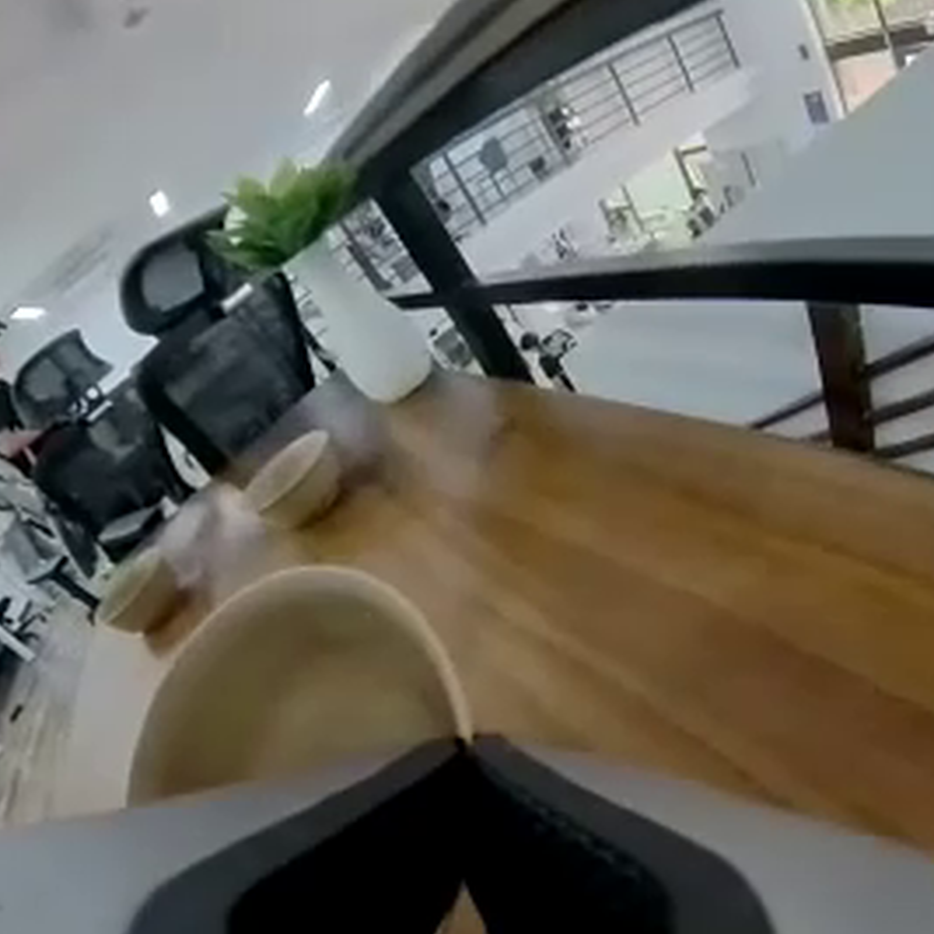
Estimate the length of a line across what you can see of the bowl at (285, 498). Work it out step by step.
True size ~ 10.3 cm
Edge pixels: (264, 519), (333, 450)
Size in the image = sqrt((333 - 264)**2 + (519 - 450)**2) = 98 px
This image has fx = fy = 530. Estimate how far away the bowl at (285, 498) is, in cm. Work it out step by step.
Depth = focal length * true size / size in the image = 530 * 10.3 / 98 = 55.7 cm
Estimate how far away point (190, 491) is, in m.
1.89
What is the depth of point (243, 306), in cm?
110.7
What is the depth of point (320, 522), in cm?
51.8
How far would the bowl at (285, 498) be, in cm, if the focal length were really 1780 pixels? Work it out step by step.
Depth = focal length * true size / size in the image = 1780 * 10.3 / 98 = 187.1 cm
